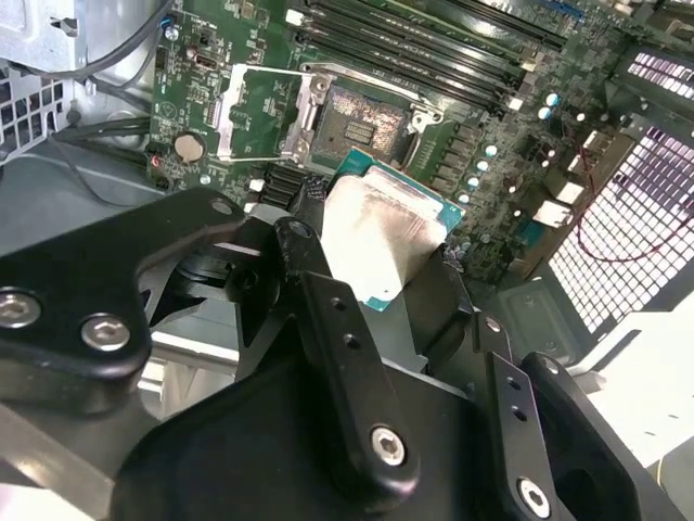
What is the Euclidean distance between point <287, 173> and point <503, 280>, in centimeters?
About 20.3 cm.
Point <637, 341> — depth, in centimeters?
About 23.3 cm.
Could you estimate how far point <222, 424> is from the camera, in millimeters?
About 60 mm.
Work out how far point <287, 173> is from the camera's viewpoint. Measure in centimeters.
About 32.2 cm.
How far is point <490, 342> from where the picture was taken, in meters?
About 0.109 m.
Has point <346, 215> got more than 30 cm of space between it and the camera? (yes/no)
No.
